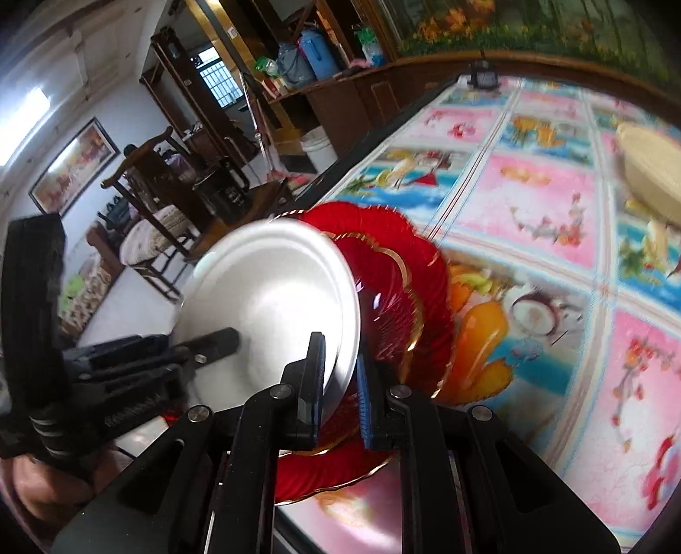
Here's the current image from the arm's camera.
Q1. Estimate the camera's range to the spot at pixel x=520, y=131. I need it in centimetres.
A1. around 24.7 centimetres

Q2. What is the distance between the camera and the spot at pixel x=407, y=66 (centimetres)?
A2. around 102.3 centimetres

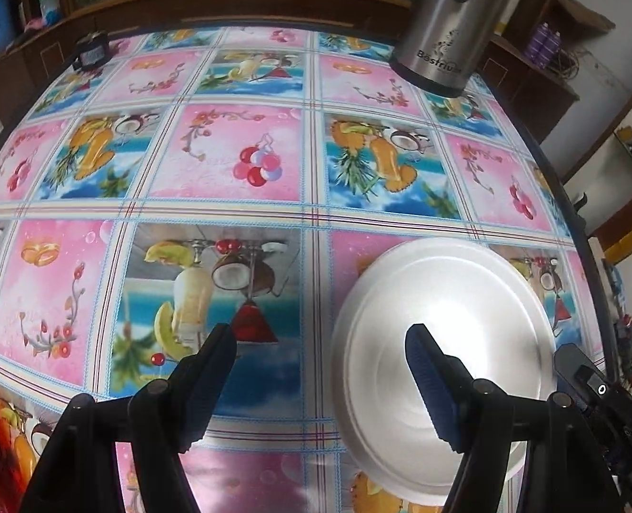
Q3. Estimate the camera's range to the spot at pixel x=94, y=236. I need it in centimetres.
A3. around 17.9 centimetres

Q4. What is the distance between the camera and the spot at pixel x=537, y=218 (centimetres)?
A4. around 26.8 centimetres

